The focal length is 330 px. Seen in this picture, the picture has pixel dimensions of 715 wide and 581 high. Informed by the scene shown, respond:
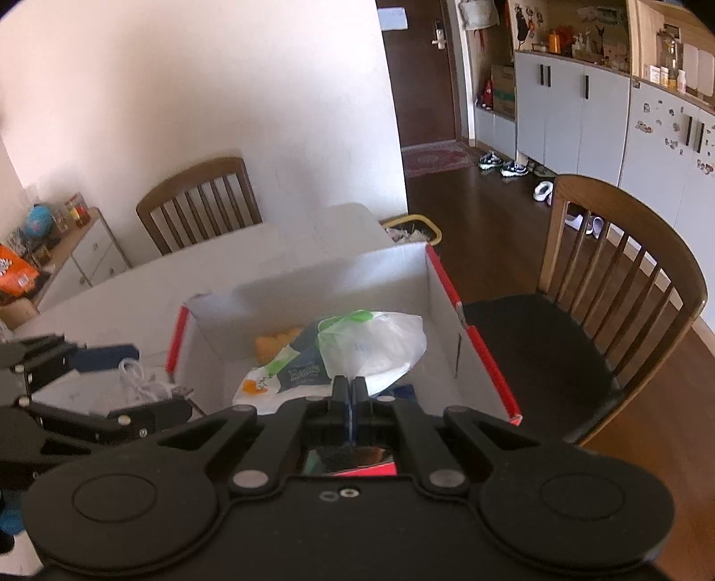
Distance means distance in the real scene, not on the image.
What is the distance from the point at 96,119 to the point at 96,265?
0.586 m

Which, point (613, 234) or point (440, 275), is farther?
point (613, 234)

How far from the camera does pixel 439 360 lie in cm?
35.4

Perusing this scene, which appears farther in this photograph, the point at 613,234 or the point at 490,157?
the point at 490,157

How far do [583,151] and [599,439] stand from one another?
1.590 meters

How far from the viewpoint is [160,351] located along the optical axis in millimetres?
449

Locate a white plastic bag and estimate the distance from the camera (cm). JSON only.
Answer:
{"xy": [376, 344], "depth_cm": 14.5}

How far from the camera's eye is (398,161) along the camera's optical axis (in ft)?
4.204

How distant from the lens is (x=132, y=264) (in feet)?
4.223

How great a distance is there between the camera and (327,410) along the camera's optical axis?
0.099 meters

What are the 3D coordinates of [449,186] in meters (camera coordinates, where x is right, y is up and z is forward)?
(0.726, 0.861, 2.246)

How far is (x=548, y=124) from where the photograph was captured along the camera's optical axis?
1.658 meters

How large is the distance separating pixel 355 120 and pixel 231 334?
106.8cm

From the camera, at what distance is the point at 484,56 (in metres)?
2.048

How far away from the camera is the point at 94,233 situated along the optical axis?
103.5 centimetres

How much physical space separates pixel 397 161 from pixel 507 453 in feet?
4.532

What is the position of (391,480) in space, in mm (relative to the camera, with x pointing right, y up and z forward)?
(8, -34, 57)

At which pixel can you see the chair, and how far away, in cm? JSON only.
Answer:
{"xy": [536, 349], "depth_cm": 67.0}

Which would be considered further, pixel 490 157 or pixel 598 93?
pixel 490 157
